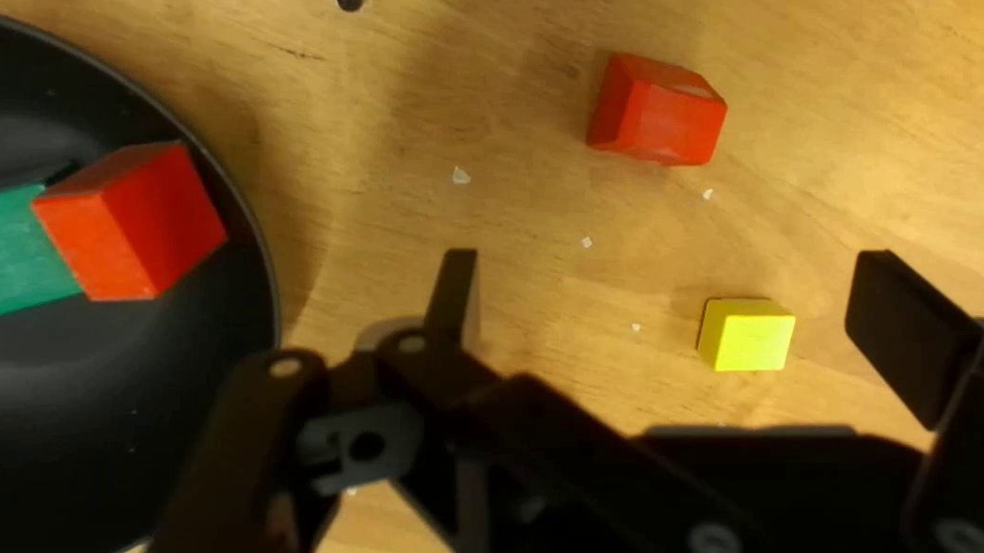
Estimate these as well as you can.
Q1. Am I right that the yellow block located at <747, 336> is wider than 0.018 metres? True or false?
A1. True

Q2. Seen from the camera, which is farther off, the chunky red block located at <662, 121> or the orange-red block located at <132, 225>? Answer in a sentence.
A2. It's the chunky red block.

Q3. I'm trying to figure out if the green block located at <2, 257> or the black bowl is closer to the camera. Which? Tell me briefly.
A3. The green block, it seems.

